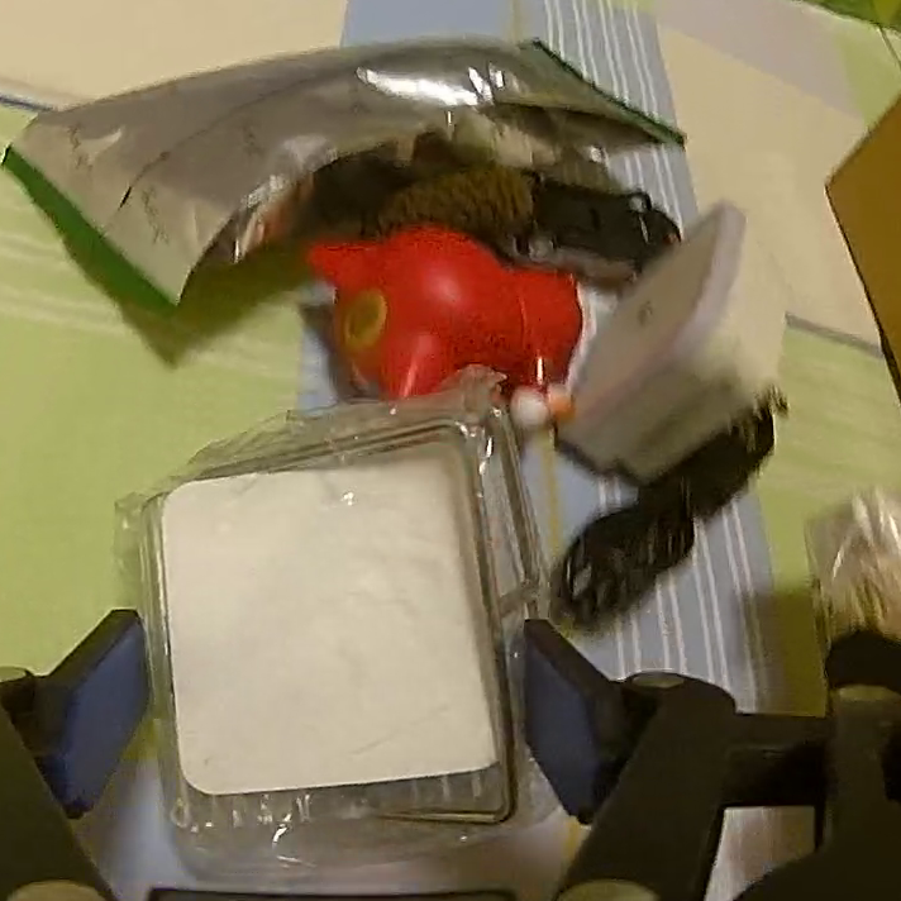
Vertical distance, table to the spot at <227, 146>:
4 centimeters
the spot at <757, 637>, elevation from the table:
0 centimeters
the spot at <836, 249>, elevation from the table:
0 centimeters
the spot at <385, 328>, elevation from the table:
3 centimeters
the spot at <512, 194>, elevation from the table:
3 centimeters
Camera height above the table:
19 centimeters
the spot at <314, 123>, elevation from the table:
4 centimeters
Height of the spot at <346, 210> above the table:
3 centimeters
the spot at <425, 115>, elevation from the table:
5 centimeters
